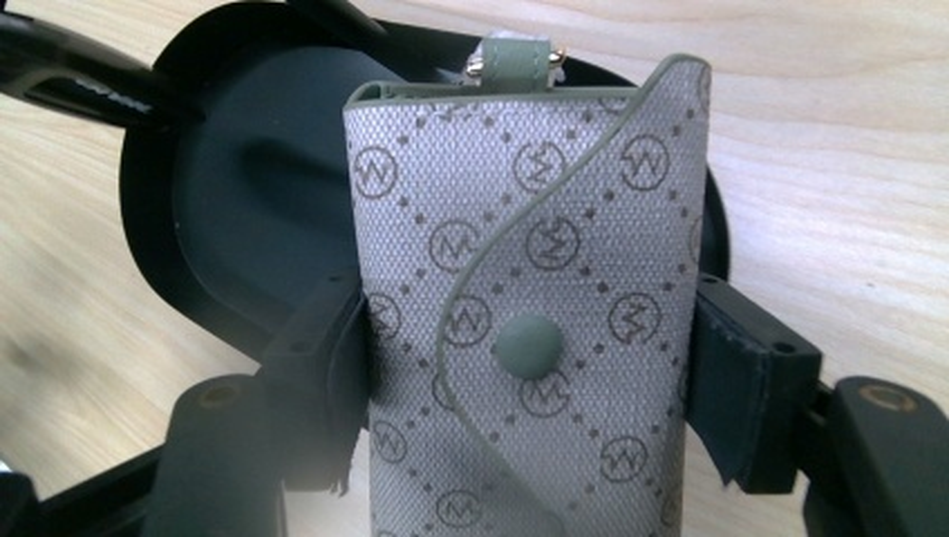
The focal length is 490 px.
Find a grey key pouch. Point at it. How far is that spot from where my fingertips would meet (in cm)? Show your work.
Where the fingertips would meet: pixel (512, 296), depth ≈ 11.2 cm
Grey key pouch: pixel (527, 336), depth ≈ 7.6 cm
Forward = object depth - fingertip depth = 7.6 - 11.2 = -3.6 cm
Right of the fingertips ≈ 0.0 cm
Down from the fingertips ≈ 0.4 cm
Total distance = sqrt(forward^2 + right^2 + down^2) = sqrt((-3.6)^2 + 0.0^2 + 0.4^2) = 3.6 cm
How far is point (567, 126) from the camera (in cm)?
7.1
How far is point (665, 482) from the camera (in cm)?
8.3
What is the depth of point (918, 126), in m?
0.148
